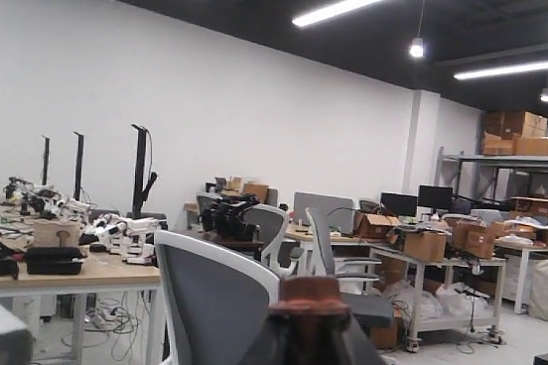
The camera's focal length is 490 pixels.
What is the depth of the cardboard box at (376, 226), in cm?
362.6
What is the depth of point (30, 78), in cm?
396.4
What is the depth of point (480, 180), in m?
6.69
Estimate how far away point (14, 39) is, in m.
3.87
